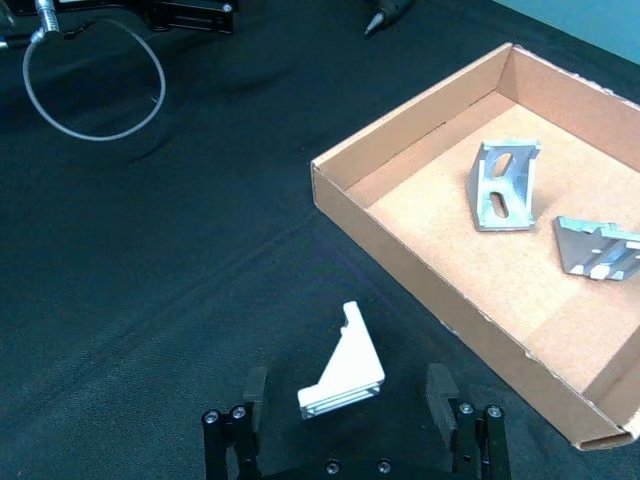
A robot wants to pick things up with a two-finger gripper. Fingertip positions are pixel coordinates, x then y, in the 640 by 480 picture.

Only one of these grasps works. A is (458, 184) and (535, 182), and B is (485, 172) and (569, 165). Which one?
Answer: A

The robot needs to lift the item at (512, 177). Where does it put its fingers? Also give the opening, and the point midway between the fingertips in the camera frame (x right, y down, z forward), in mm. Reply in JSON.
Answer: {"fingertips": [[455, 194], [543, 186]], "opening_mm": 59, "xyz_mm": [117, -33, 254]}

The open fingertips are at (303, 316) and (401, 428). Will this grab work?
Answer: Yes

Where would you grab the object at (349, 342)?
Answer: [[303, 366], [396, 367]]

